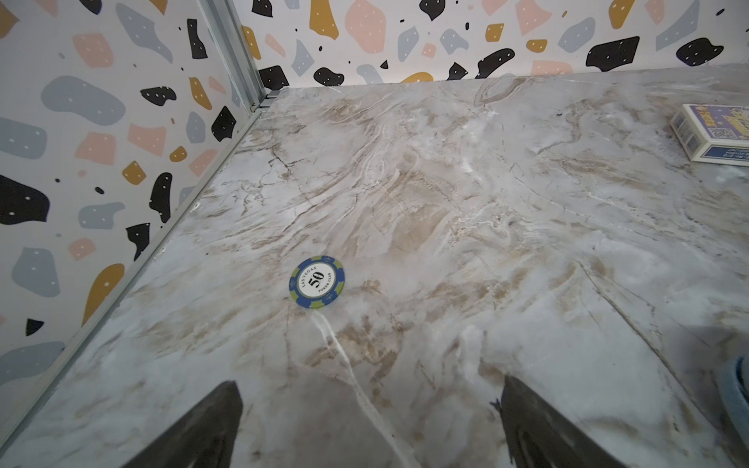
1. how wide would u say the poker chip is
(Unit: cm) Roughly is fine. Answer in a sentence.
The real-world width of the poker chip is close to 4 centimeters.
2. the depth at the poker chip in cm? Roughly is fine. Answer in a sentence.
The camera depth at the poker chip is 18 centimeters.
